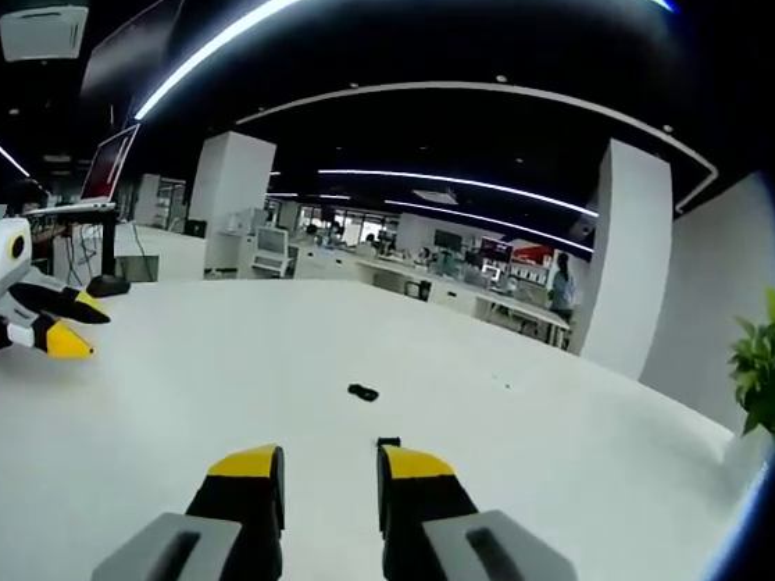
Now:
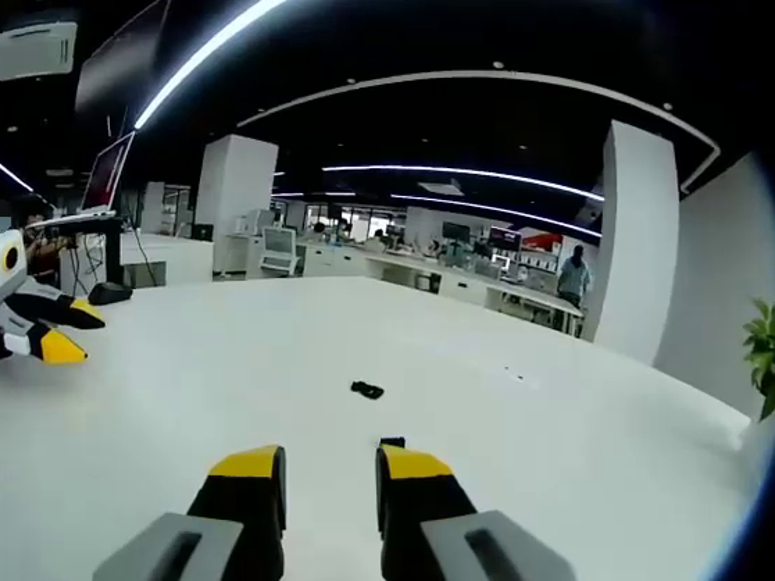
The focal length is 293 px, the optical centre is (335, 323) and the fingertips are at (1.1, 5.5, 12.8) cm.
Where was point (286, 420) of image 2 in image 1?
[281, 420]
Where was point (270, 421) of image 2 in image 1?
[270, 421]
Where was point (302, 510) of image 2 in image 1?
[299, 510]
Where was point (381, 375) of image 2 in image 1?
[375, 378]
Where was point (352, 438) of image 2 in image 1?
[348, 440]
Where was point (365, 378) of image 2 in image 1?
[362, 381]
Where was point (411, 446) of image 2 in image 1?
[408, 446]
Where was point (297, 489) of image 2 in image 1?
[294, 490]
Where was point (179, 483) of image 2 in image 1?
[174, 483]
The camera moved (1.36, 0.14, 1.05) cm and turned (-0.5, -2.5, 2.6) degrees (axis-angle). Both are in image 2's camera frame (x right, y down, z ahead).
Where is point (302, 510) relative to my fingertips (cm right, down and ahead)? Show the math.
Match in image 1: (299, 510)
Lens distortion: too large to triangulate
Estimated depth ≈ 14.3 cm
Right of the camera ≈ -1.9 cm
Down from the camera ≈ 10.8 cm
From the fingertips = (right, down, depth) − fingertips = (-1.9, 10.8, 14.3) − (1.1, 5.5, 12.8) = (-3.0, 5.3, 1.5) cm
Would closing now pinch that exact spot? no
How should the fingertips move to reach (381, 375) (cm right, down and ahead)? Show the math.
Match in image 1: (375, 378)
Lens distortion: small
Corrected for the turn = (375, 378) rotated by (0.5, 2.5, -2.6) degrees = (390, 374)
Shift in x = 390 − 381 = 9 px, too small to triangulate
Estimated depth ≈ 33.1 cm
Right of the camera ≈ 5.3 cm
Down from the camera ≈ 6.0 cm
From the fingertips = (right, down, depth) − fingertips = (5.3, 6.0, 33.1) − (1.1, 5.5, 12.8) = (4.2, 0.5, 20.3) cm
Would closing now pinch that exact spot? no
